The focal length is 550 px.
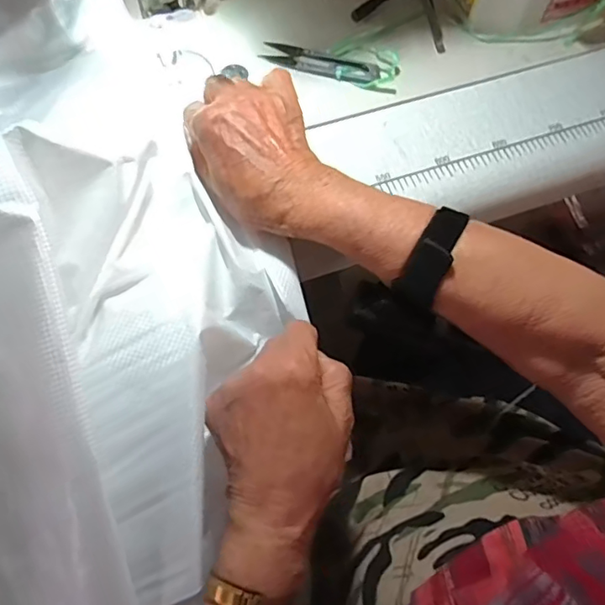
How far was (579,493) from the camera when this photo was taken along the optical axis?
407 millimetres

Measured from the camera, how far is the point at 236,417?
12.16 inches

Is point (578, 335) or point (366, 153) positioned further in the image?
point (366, 153)

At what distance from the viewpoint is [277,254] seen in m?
0.38

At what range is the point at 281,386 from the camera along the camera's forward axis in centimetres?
30.1

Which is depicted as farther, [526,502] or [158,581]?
[526,502]

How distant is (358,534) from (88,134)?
1.216ft

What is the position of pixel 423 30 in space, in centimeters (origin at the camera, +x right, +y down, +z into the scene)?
(10.4, -23.4, 47.2)

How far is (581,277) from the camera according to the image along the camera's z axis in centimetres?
31.8

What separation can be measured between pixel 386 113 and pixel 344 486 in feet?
1.09

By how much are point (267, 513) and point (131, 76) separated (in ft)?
1.08

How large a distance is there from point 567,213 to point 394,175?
0.92 metres

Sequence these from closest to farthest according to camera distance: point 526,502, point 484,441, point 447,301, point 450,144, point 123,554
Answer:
1. point 123,554
2. point 447,301
3. point 526,502
4. point 450,144
5. point 484,441

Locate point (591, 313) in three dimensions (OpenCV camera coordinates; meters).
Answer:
(0.159, 0.006, 0.303)

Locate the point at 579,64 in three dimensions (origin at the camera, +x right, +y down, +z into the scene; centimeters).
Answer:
(23.0, -19.8, 45.6)

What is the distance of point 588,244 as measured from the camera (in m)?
1.11

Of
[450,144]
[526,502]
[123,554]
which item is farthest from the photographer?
[450,144]

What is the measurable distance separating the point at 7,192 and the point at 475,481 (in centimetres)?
36.6

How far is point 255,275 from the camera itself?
1.223 feet

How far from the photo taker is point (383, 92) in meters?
0.45

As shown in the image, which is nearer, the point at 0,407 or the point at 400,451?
the point at 0,407

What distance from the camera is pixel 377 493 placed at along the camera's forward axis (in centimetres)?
46.0

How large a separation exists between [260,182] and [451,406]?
285 millimetres
